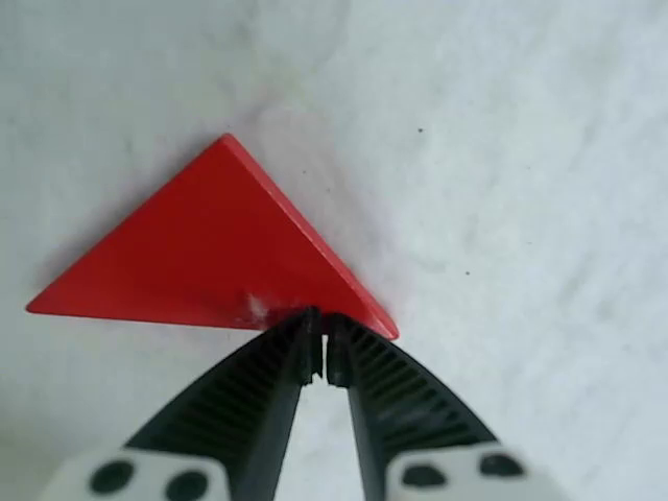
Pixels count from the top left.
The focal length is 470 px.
| the red triangle @ 210,252 range from camera (centimetres) | 11 |
| the point at 303,458 distance to camera (centimetres) | 15 |
| the point at 19,361 → the red triangle @ 210,252 length (centimetres) | 7 |
